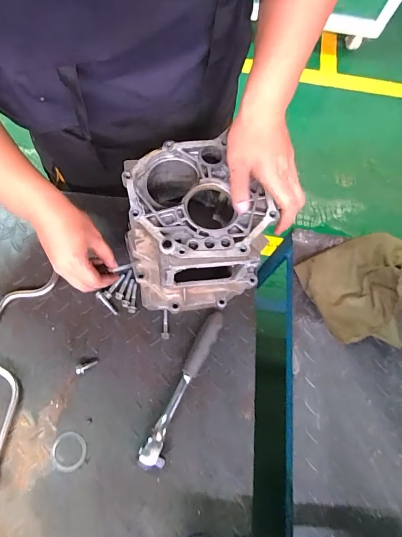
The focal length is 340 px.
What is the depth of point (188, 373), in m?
0.491
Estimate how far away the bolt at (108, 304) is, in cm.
55.7
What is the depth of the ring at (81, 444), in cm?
49.1
